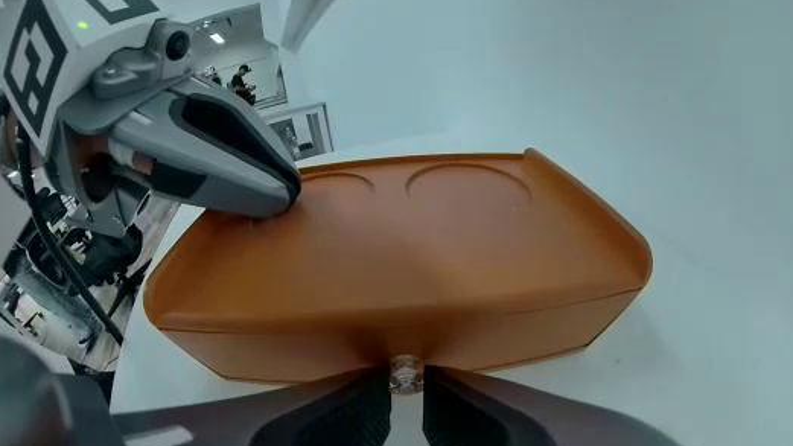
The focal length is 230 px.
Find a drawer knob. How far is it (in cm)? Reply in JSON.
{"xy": [405, 375], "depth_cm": 8.3}
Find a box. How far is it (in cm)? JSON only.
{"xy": [413, 253], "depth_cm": 9.2}
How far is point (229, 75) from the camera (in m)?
2.482
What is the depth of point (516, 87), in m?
0.351
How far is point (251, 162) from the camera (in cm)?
11.3
